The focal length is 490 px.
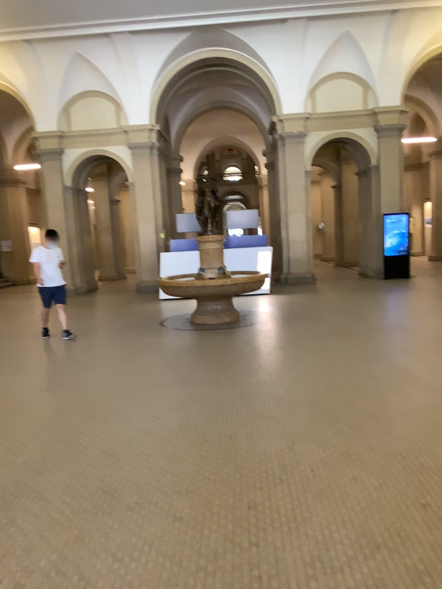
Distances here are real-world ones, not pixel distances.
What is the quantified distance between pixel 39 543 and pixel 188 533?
74 cm

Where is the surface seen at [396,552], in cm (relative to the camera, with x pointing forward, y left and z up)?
(220, -78, -116)

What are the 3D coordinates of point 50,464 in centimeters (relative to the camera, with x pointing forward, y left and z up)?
(326, 114, -115)

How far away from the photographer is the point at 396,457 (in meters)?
3.06

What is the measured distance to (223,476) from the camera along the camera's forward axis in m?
2.96

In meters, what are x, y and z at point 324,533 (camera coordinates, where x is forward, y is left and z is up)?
(2.35, -0.49, -1.16)

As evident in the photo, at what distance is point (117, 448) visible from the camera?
3443 millimetres

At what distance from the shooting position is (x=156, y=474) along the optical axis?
9.98 ft

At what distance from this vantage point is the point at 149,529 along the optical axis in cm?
246

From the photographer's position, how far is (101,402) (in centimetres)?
441

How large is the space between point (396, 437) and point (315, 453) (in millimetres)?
611

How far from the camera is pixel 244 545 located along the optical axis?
230 cm

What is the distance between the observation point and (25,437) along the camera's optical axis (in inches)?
148

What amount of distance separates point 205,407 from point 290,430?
0.86 m

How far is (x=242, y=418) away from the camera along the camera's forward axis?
3.87m
